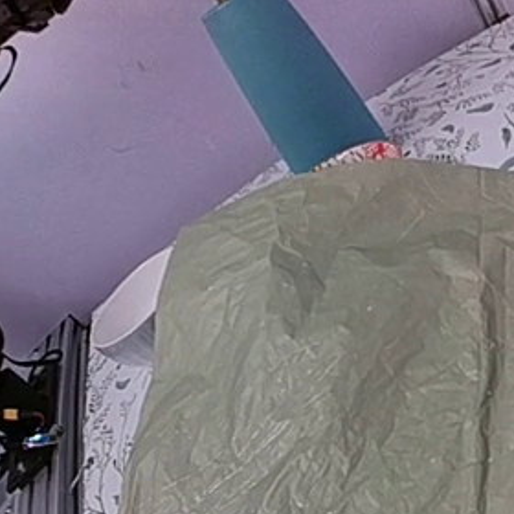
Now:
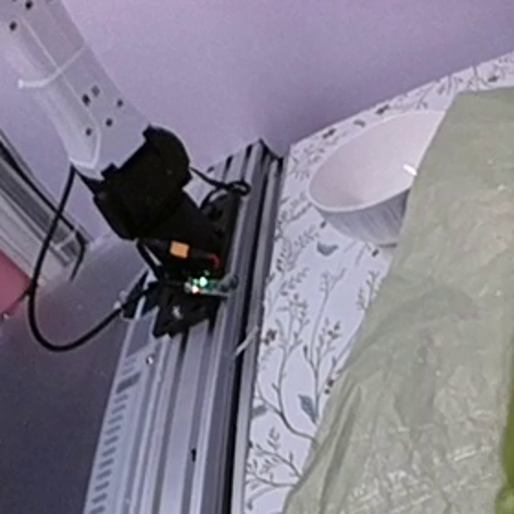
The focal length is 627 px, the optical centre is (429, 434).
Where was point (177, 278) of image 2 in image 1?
[16, 440]
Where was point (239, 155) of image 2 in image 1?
[55, 332]
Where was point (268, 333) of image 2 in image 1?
[89, 460]
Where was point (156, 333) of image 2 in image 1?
[10, 489]
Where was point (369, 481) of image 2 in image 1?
out of view
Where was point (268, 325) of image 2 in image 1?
[88, 455]
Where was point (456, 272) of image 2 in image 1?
[191, 361]
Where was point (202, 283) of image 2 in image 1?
[36, 439]
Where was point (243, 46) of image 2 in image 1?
[36, 237]
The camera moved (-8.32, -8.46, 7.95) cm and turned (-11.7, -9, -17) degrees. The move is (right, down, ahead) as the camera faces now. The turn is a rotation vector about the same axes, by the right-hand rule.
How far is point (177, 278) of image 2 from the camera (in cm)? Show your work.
Same point in image 1: (16, 440)
Lens distortion: too large to triangulate
Depth ≈ 51.3 cm
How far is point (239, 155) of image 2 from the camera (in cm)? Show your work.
Same point in image 1: (55, 332)
Lens distortion: too large to triangulate
Depth ≈ 68.6 cm
